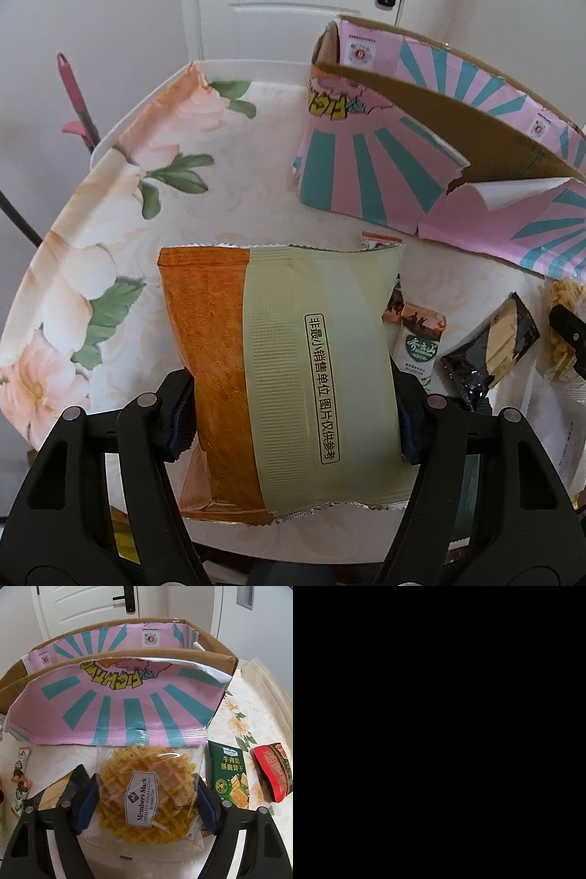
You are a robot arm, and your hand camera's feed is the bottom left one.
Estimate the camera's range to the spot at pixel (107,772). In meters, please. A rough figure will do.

0.10 m

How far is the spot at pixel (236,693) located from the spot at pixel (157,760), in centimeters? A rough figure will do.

21 cm

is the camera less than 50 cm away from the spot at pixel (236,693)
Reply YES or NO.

YES

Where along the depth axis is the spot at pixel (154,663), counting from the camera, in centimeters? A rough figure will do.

8 cm

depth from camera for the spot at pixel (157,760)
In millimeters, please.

106 mm

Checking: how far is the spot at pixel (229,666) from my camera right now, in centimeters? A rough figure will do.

8 cm

